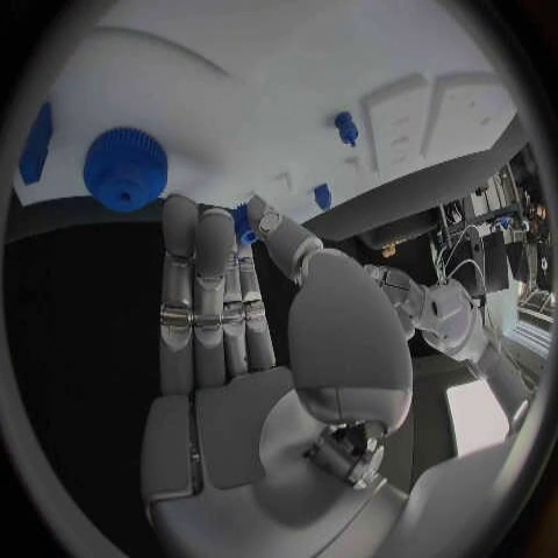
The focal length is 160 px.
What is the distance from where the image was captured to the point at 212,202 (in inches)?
6.16

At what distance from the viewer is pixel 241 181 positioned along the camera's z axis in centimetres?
14.1

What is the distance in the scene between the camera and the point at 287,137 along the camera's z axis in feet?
0.33

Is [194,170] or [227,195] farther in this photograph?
[227,195]

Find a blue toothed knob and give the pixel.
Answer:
[126, 169]

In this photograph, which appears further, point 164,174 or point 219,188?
point 219,188

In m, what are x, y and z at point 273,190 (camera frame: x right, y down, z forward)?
(-0.001, -0.081, 0.169)

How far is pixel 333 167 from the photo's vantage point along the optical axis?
14.7 cm

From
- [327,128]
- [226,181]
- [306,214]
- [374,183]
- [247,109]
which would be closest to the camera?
[247,109]

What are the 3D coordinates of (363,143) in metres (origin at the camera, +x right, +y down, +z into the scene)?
(0.083, -0.101, 0.112)

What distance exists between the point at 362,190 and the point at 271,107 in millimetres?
190

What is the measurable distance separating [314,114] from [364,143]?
0.06 m

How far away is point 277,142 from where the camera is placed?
10.4cm

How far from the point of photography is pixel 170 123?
63mm

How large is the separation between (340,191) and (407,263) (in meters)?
2.69

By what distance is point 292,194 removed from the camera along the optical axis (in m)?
0.19

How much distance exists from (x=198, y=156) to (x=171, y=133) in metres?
0.03

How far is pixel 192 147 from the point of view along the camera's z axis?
8.6cm
